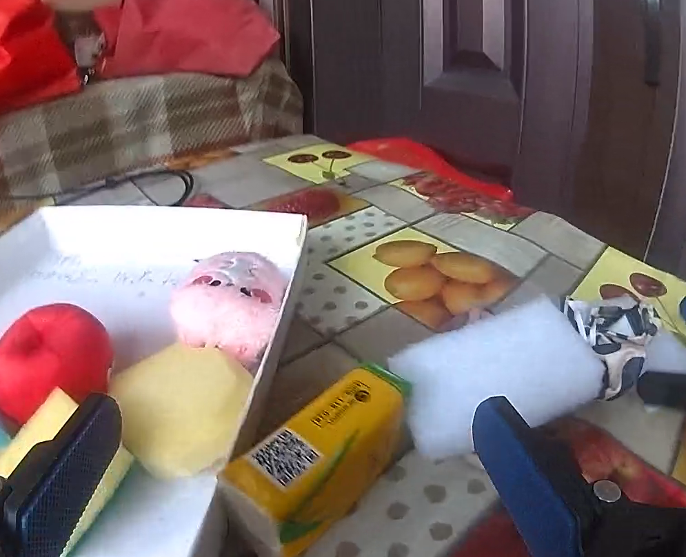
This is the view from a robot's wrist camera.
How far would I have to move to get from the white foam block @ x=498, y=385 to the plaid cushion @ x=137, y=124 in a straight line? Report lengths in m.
0.623
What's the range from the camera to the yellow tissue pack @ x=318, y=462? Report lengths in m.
0.118
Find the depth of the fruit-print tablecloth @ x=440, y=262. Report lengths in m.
0.325
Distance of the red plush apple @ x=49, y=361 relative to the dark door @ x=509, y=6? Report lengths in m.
0.747
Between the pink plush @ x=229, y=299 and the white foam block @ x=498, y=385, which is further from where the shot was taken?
pink plush
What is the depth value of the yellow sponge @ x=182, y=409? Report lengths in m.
0.157
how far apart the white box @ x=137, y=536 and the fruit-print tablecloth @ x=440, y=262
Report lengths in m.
0.273
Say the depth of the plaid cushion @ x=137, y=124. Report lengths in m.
0.569
